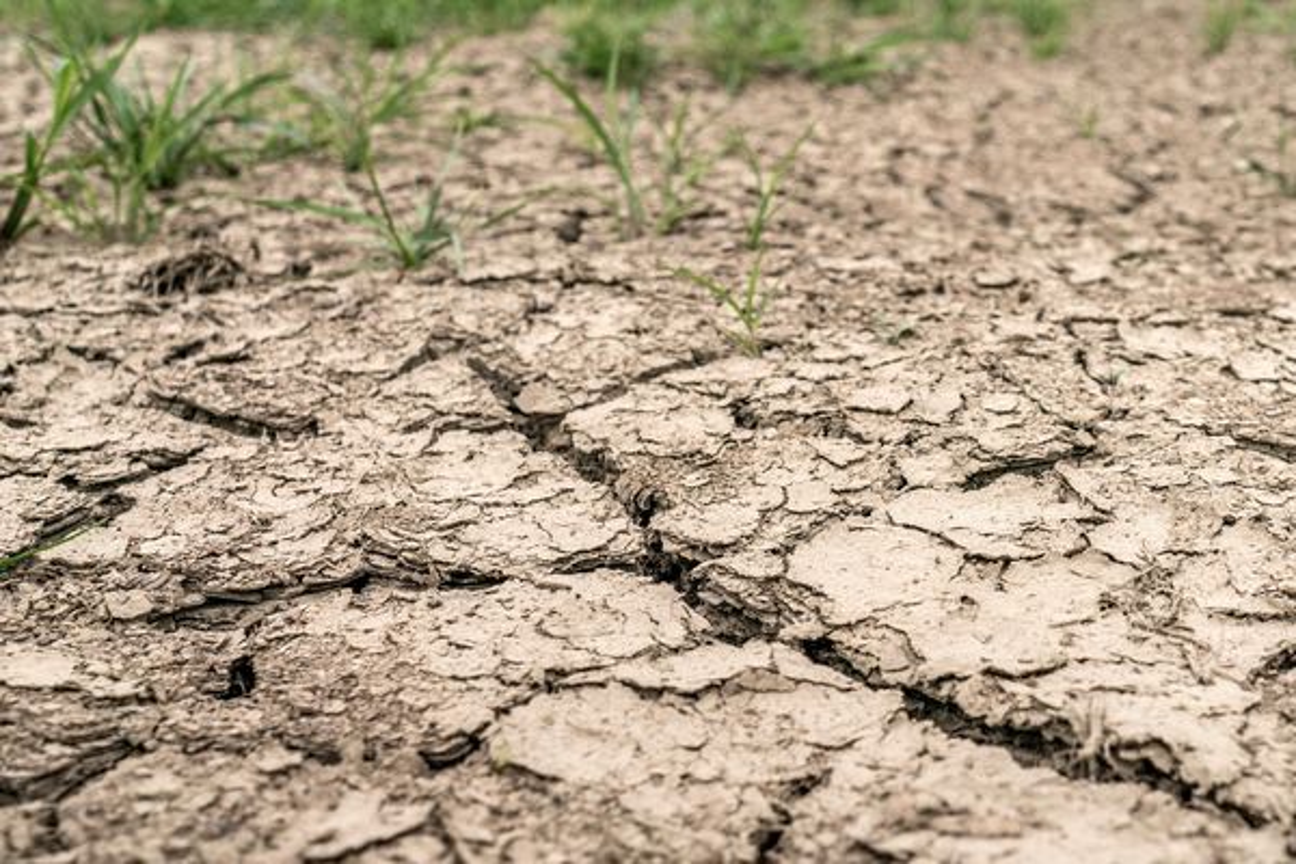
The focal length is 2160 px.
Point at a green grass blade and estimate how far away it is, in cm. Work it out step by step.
Pixel: (603, 141)
Edge pixels: (536, 61), (644, 219)
Size in the image = sqrt((644 - 536)**2 + (219 - 61)**2) = 191 px
Actual size ~ 8.6 cm
Depth = focal length * actual size / size in the image = 2160 * 8.6 / 191 = 97.3 cm
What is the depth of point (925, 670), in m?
0.737
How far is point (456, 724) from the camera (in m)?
0.718
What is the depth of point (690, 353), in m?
0.894
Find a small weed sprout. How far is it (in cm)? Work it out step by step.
Pixel: (398, 232)
Edge pixels: (258, 201), (519, 210)
Size in the image = sqrt((519 - 258)**2 + (210 - 201)**2) = 261 px
Actual size ~ 11.6 cm
Depth = focal length * actual size / size in the image = 2160 * 11.6 / 261 = 96.0 cm
